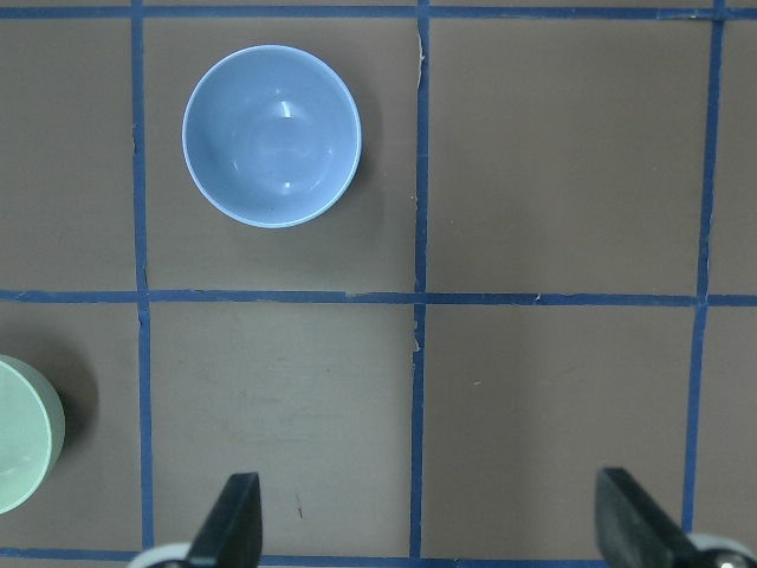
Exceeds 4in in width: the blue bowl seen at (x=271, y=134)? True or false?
True.
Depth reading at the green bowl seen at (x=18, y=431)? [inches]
18.9
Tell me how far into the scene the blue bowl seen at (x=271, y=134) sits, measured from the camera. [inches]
17.9
